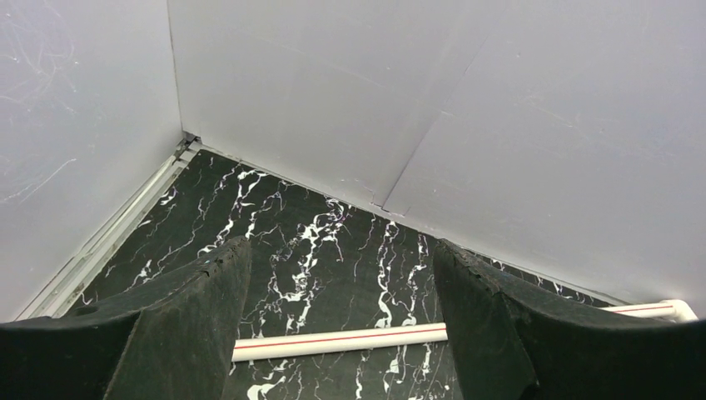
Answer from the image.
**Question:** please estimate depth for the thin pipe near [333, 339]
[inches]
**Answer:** 18.7 in.

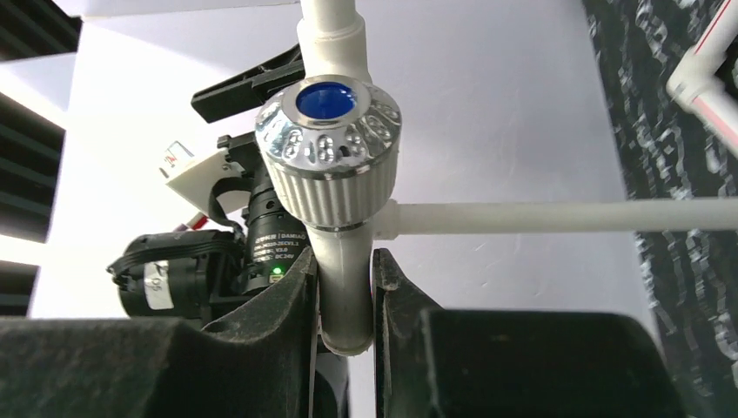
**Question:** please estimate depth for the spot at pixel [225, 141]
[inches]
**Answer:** 10.4 in.

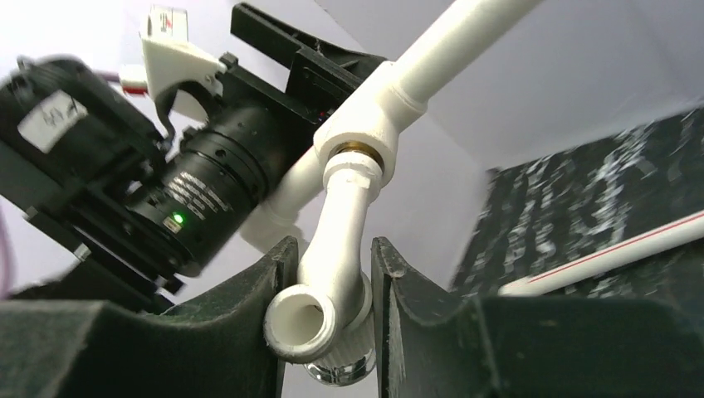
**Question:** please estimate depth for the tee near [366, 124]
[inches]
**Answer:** 6.5 in.

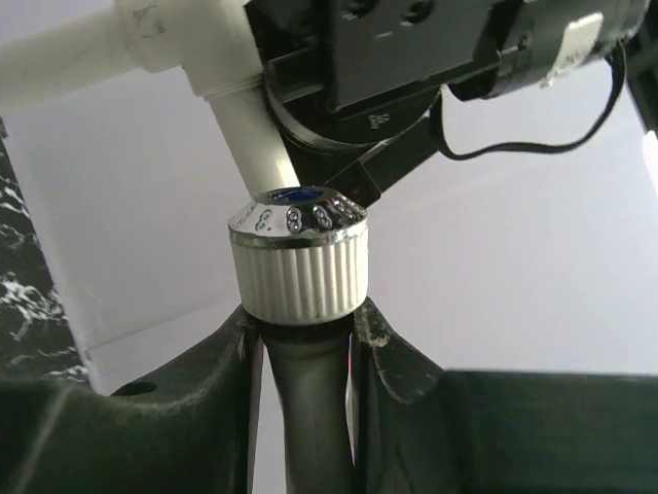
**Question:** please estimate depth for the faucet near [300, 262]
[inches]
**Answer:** 3.9 in.

